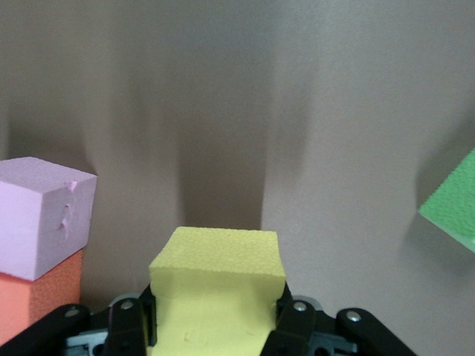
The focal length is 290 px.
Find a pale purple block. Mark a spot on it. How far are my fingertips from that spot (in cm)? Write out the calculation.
Where the fingertips would meet: pixel (221, 289), depth ≈ 16.4 cm
Pale purple block: pixel (47, 196), depth ≈ 17.8 cm
Ahead = object depth - fingertip depth = 17.8 - 16.4 = 1.4 cm
Right of the fingertips ≈ -11.0 cm
Down from the fingertips ≈ -5.2 cm
Distance = √(ahead² + right² + down²) = √(1.4² + (-11.0)² + (-5.2)²) = 12.2 cm
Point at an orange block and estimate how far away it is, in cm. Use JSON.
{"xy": [27, 300], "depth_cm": 18.9}
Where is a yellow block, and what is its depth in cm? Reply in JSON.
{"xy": [218, 278], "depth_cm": 11.9}
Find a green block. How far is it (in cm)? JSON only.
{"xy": [449, 208], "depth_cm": 18.9}
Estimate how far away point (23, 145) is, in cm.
23.0
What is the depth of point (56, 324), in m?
0.101
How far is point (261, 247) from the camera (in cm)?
14.2
